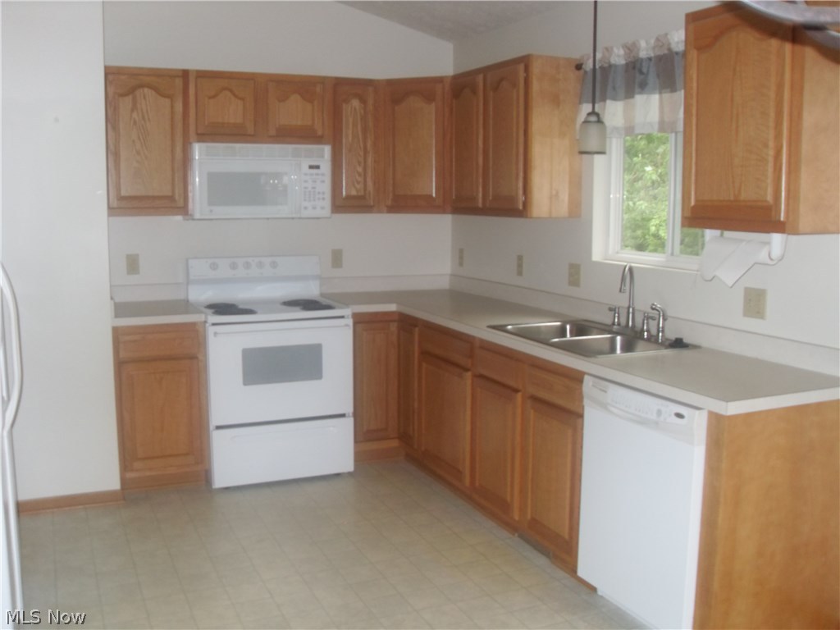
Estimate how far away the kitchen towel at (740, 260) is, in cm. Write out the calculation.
Edge pixels: (700, 257), (783, 257)
Real span ≈ 28.4 cm
Apparent span = 783 − 700 = 83 px
Focal length ≈ 820 px
Depth = focal length × real span ÷ apparent span = 820 × 28.4 ÷ 83 = 280.6 cm
